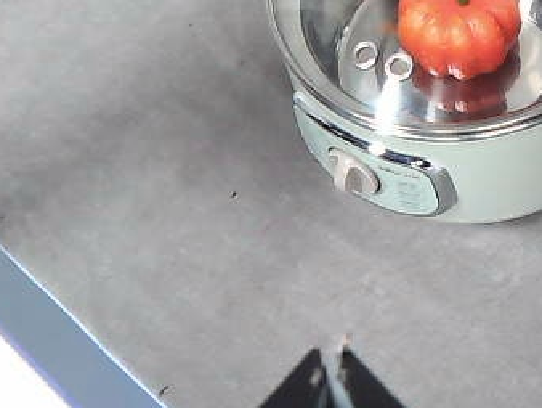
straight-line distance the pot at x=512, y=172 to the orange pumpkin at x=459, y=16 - 4.4 in.
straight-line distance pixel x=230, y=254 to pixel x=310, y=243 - 2.5 in.
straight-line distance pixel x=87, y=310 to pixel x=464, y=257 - 11.4 in.
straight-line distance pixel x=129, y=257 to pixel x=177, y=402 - 4.9 in.
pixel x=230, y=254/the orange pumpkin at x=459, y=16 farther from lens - Pixel x=230, y=254.
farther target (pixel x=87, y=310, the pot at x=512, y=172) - Pixel x=87, y=310.
